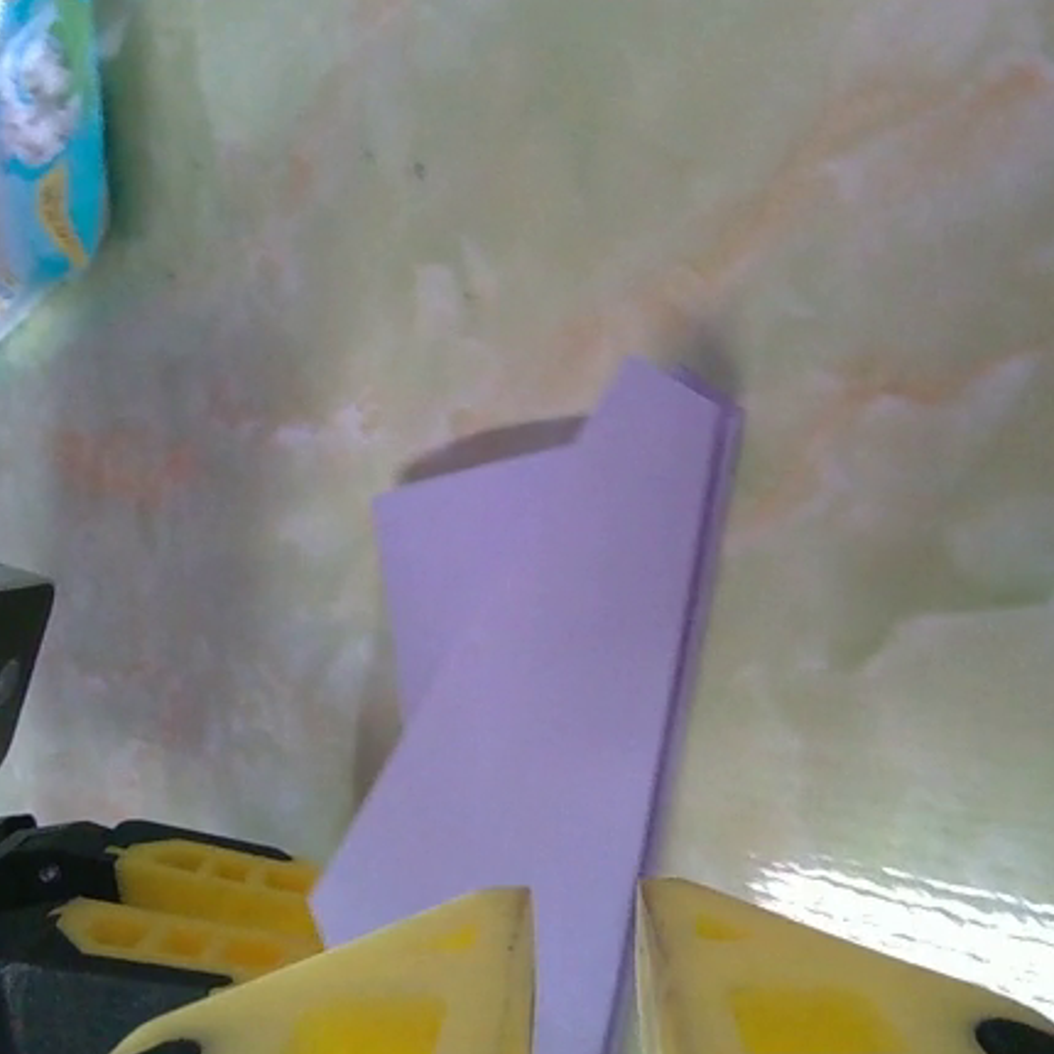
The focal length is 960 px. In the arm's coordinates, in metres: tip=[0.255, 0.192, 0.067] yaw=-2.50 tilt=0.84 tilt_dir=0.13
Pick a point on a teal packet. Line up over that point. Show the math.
Teal packet: pixel (28, 165)
Where the gripper would land: (854, 796)
Error right in the picture: about -0.226 m
Error up in the picture: about 0.138 m
Picture right, in the arm's axes = (cos(yaw), sin(yaw)) = (cos(-2.50), sin(-2.50)) = (-0.801, -0.598)
Picture up, in the arm's axes = (-sin(yaw), cos(yaw)) = (0.598, -0.801)
Move = error right * picture right + error up * picture up = -0.226 * (-0.801, -0.598) + 0.138 * (0.598, -0.801) = (0.264, 0.025) m
New position = tip + move = (0.255, 0.192) + (0.264, 0.025) = (0.519, 0.217) m
Length of the move = sqrt(0.264^2 + 0.025^2) = 0.265 m
Already lined up (within 0.02 m)? 0.265 >= 0.02, so no
